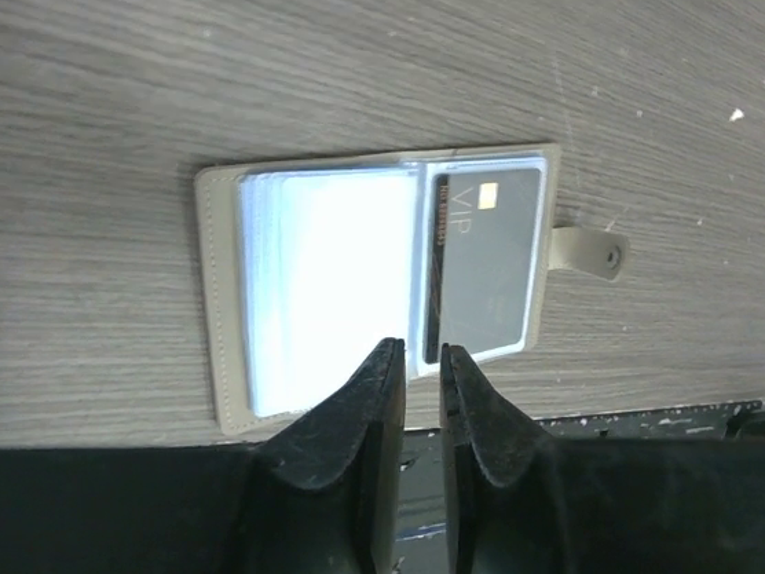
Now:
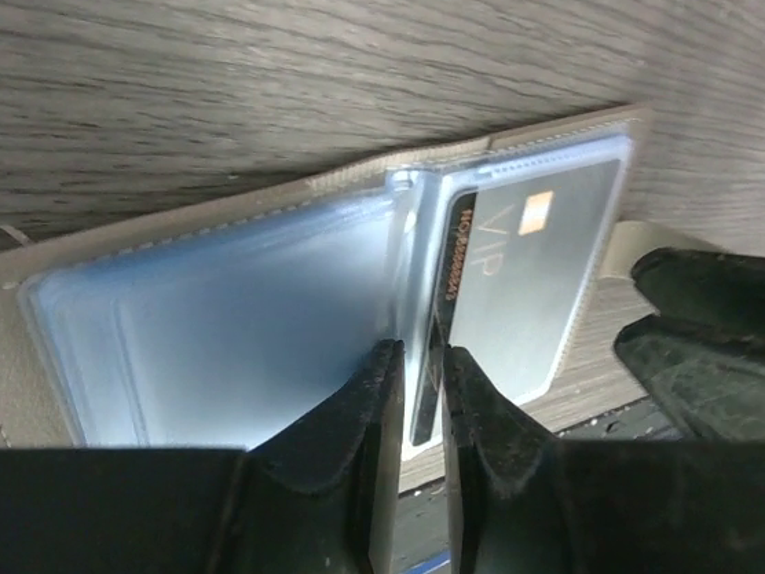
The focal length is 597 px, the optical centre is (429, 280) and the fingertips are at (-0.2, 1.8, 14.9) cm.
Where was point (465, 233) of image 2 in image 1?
[444, 200]
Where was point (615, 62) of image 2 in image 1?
[522, 116]
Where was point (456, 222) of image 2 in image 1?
[438, 192]
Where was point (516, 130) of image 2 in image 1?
[467, 149]
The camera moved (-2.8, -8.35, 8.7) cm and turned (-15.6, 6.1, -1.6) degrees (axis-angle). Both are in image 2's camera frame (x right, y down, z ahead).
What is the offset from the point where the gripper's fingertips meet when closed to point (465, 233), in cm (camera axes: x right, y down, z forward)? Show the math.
Match in image 1: (444, 200)
Lens distortion: small
With the camera's turn undone = (444, 200) rotated by (15.6, -6.1, 1.6) degrees = (383, 23)
Shift in y = 23 - 233 = -210 px
Pixels from centre = 23 - 280 = -257 px
Depth = (focal length · move down - pixels from centre · move ahead) / shift = (597 · (-8.35) - (-257) · 8.7) / (-210) = (-4984.95 - (-2235.9)) / (-210) = -2749.05 / (-210) = 13.1 cm
Right of the camera = (x - centre x) · depth / focal length = (465 - 429) · 13.1 / 597 = 0.8 cm
Down from the camera = (y - centre y) · depth / focal length = (233 - 280) · 13.1 / 597 = -1.0 cm
From the fingertips = (right, down, depth) - fingertips = (0.8, -1.0, 13.1) - (-0.2, 1.8, 14.9) = (1.0, -2.8, -1.8) cm
Between the fingers? no
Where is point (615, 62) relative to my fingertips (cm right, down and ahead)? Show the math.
Match in image 1: (522, 116)
Lens distortion: small
With the camera's turn undone = (522, 116) rotated by (15.6, -6.1, 1.6) degrees = (472, -73)
Shift in x = 472 - 615 = -143 px
Pixels from centre = 472 - 429 = 43 px
Depth = (focal length · move right - pixels from centre · move ahead) / shift = (597 · (-2.8) - 43 · 8.7) / (-143) = (-1671.6 - 374.1) / (-143) = -2045.7 / (-143) = 14.3 cm
Right of the camera = (x - centre x) · depth / focal length = (615 - 429) · 14.3 / 597 = 4.5 cm
Down from the camera = (y - centre y) · depth / focal length = (62 - 280) · 14.3 / 597 = -5.2 cm
From the fingertips = (right, down, depth) - fingertips = (4.5, -5.2, 14.3) - (-0.2, 1.8, 14.9) = (4.7, -7.0, -0.6) cm
Between the fingers? no
